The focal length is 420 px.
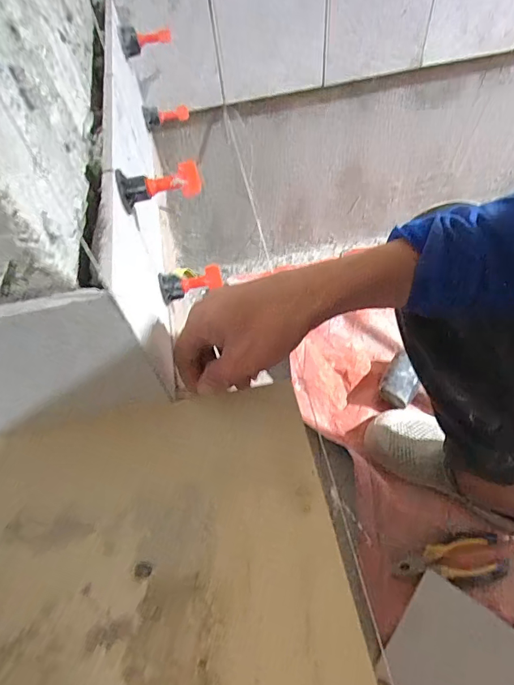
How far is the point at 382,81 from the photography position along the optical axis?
659mm

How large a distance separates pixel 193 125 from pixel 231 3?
6.78 inches

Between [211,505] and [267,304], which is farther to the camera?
[211,505]

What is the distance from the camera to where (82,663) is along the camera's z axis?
0.26 m

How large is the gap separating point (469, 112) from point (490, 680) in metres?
0.86

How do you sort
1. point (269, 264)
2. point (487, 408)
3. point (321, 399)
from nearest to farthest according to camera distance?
point (487, 408) → point (321, 399) → point (269, 264)

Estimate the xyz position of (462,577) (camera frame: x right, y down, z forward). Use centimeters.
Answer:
(28.9, 33.0, 59.5)

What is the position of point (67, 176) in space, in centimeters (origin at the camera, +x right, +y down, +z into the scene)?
(-12.4, -10.9, 27.8)

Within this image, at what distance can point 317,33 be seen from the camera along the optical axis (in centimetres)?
60.0

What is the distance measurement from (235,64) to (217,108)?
0.214 feet

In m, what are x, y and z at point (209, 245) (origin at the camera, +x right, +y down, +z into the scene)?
(-0.100, -0.202, 0.882)

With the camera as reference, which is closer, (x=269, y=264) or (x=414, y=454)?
(x=414, y=454)

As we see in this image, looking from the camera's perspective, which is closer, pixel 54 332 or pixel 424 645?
pixel 54 332

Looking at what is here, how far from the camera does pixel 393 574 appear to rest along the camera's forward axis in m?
0.61

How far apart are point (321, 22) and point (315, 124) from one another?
144mm

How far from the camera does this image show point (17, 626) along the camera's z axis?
0.27 meters

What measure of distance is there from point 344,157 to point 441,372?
0.52m

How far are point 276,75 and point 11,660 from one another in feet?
2.33

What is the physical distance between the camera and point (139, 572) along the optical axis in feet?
0.94

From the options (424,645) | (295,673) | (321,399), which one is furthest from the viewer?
(321,399)

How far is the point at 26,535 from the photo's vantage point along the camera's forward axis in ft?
1.00

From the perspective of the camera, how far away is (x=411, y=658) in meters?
0.56

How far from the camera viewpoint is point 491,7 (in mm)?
645
